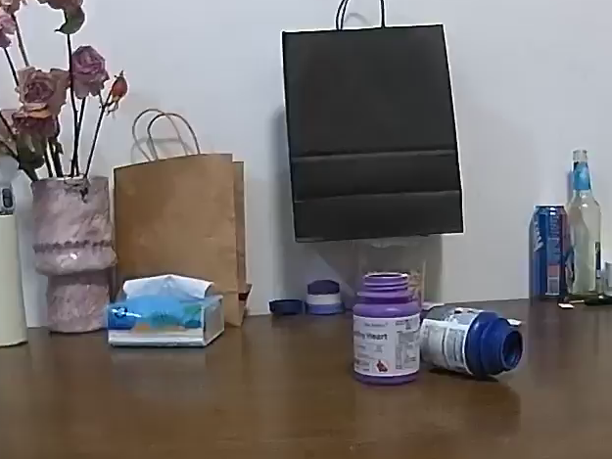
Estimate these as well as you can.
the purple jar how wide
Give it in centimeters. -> 5.8
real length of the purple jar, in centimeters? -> 9.6
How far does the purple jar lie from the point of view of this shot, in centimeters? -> 51.6
